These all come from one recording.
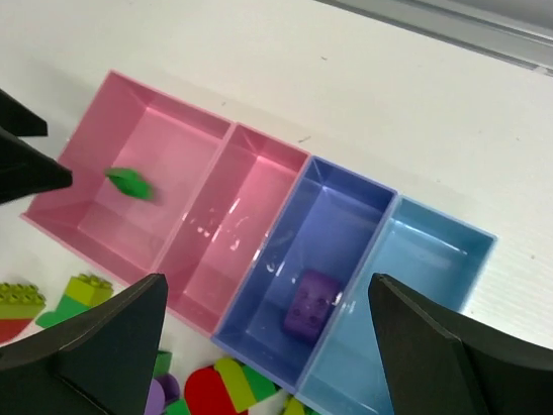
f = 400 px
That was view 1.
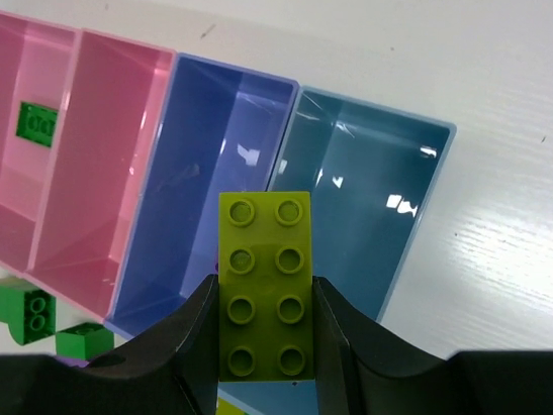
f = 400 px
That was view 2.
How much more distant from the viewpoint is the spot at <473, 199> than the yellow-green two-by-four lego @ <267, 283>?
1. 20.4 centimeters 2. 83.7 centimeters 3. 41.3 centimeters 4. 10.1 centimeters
4

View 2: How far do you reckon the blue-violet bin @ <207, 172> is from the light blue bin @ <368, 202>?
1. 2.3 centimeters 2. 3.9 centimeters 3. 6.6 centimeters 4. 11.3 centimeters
4

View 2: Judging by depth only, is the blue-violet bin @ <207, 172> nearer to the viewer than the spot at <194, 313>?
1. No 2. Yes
1

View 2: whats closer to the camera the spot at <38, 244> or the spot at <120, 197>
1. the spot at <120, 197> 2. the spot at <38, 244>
2

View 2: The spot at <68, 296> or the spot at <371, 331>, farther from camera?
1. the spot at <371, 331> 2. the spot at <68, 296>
2

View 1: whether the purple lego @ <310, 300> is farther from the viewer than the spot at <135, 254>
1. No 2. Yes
1

